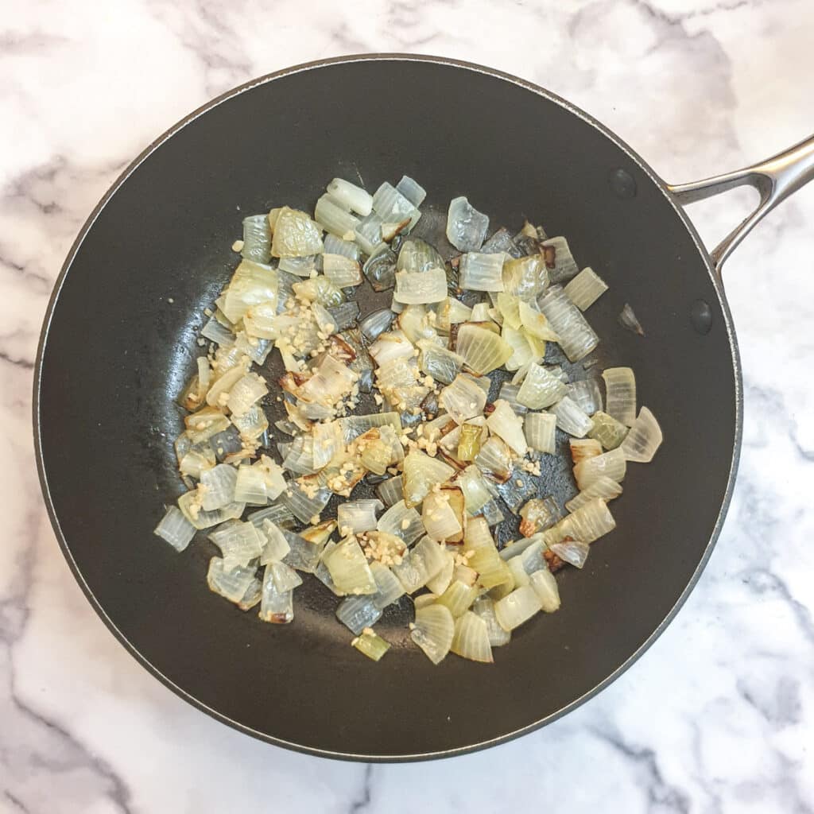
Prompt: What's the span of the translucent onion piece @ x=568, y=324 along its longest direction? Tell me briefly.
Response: Best guess, 3.2 centimeters.

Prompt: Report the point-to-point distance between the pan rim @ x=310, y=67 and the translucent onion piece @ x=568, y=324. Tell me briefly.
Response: That's roughly 14.8 centimeters.

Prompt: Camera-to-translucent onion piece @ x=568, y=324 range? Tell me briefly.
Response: The translucent onion piece @ x=568, y=324 sits about 49.5 centimeters away.

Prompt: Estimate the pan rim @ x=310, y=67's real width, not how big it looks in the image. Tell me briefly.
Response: Approximately 26.8 centimeters.

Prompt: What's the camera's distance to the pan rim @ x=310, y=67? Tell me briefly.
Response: The camera is 45.8 centimeters from the pan rim @ x=310, y=67.

